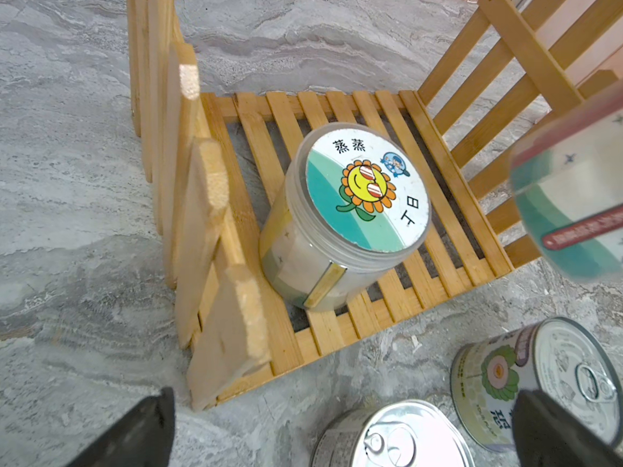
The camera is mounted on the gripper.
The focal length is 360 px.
The sunflower jar at <350, 213> is how far from the camera? [cm]
18.2 centimeters
Distance between the sunflower jar at <350, 213> and the sunflower-sticker lid at <365, 184> please
[cm]
2.0 centimeters
Before I do anything, I need to know how wide the sunflower jar at <350, 213> is. [cm]
7.5 centimeters
How far into the scene is the sunflower-sticker lid at <365, 184>, counting from the camera? [cm]
19.4 centimeters
